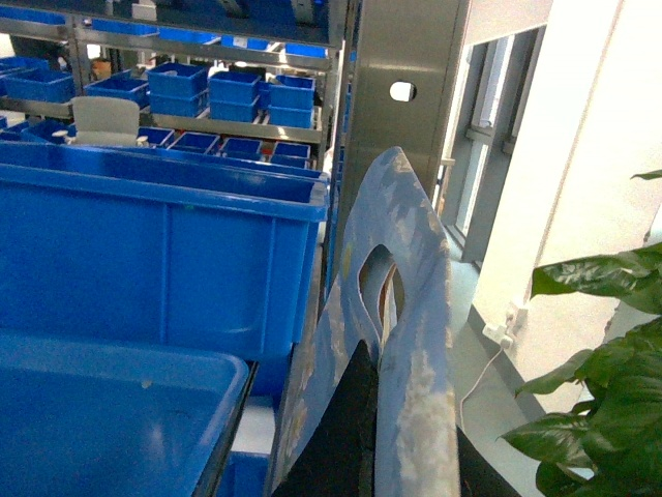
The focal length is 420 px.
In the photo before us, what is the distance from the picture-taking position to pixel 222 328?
16.12 inches

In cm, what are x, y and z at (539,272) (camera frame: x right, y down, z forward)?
(41.6, 3.0, 86.0)

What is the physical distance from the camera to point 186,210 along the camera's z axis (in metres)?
0.375

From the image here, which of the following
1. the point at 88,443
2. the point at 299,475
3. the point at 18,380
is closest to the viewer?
the point at 299,475

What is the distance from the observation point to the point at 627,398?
2.489ft

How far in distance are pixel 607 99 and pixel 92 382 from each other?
136.6cm

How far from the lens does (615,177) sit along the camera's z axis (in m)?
1.119

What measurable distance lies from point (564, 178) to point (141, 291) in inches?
51.88

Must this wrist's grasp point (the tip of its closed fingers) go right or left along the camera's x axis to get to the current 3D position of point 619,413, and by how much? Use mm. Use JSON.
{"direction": "right", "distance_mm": 505}

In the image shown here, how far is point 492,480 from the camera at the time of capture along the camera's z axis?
6.1 cm

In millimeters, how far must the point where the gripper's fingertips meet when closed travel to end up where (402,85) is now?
145

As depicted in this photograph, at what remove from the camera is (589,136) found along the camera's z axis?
3.979 feet

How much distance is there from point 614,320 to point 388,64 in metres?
1.223

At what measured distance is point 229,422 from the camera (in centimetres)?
32.2

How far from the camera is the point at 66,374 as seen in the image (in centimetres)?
38.8

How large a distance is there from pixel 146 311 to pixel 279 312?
0.419 feet

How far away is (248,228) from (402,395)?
0.329m

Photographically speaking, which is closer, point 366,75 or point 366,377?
point 366,377

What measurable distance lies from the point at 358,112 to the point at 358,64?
0.022 metres

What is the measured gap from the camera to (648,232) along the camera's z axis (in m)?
1.037

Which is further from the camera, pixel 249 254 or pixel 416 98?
pixel 249 254

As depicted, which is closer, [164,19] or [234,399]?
[234,399]

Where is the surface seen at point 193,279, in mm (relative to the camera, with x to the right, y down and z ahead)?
(-138, 20, 393)

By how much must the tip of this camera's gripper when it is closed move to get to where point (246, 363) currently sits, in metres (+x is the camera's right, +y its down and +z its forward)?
(-0.103, 0.085, 0.321)

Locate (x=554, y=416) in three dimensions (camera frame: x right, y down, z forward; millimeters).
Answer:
(491, 360, 941)

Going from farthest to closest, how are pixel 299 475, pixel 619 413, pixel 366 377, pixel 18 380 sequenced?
pixel 619 413 → pixel 18 380 → pixel 366 377 → pixel 299 475

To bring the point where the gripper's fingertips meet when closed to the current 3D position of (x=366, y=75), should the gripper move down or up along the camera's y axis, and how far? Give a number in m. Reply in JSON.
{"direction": "up", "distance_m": 0.110}
